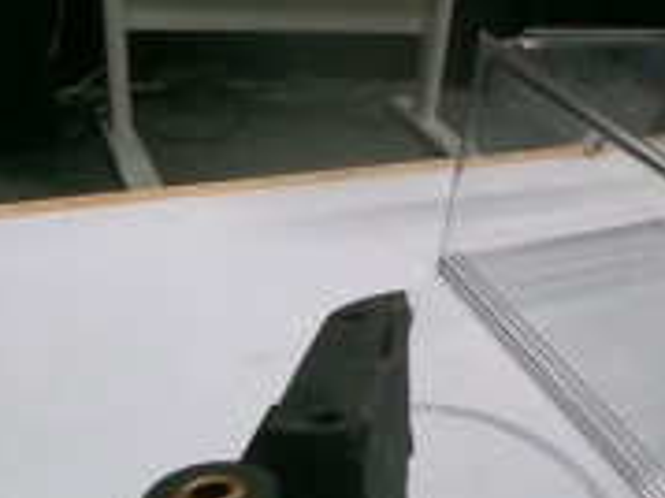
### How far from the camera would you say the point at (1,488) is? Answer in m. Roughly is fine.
0.25 metres.

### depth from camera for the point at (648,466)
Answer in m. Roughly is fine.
0.26 metres.

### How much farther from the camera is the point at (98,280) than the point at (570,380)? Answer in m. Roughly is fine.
0.05 metres.

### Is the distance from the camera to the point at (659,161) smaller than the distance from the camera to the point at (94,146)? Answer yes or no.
Yes.

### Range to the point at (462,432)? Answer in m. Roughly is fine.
0.28 metres.

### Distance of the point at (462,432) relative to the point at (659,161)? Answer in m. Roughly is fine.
0.12 metres.

